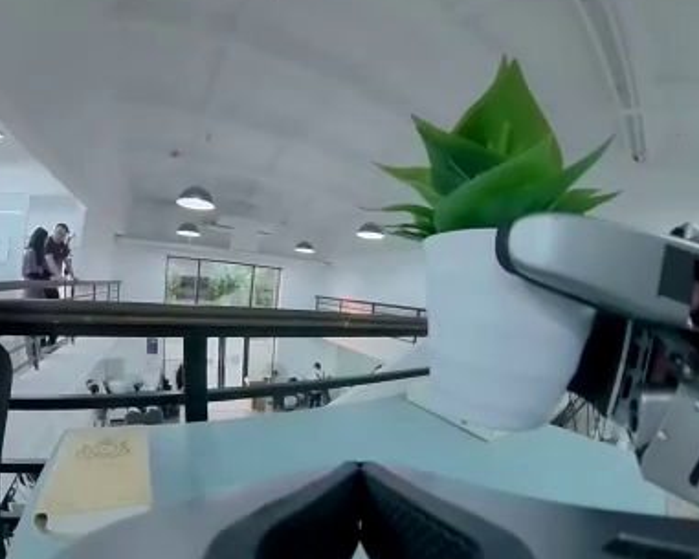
How far is the pot from where the picture was taken, in m? Digits only.
0.12
Estimate, in the real 3D scene, the distance from the point at 564,110 to the point at 549,446. Use m. Digits only.
3.79
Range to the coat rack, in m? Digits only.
Not visible.
